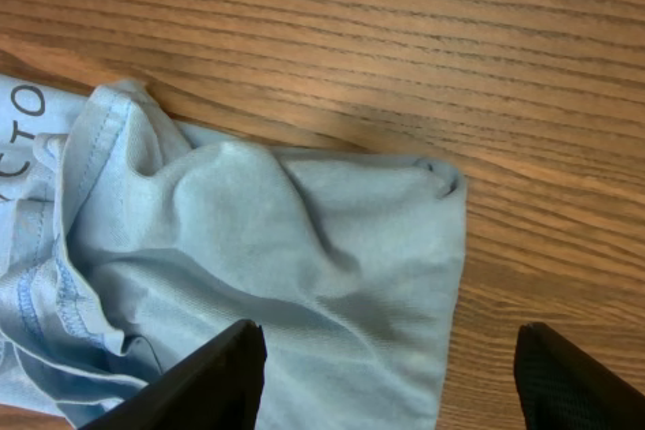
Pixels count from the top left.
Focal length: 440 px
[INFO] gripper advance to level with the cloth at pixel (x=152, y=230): 78 mm.
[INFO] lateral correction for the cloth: Left.
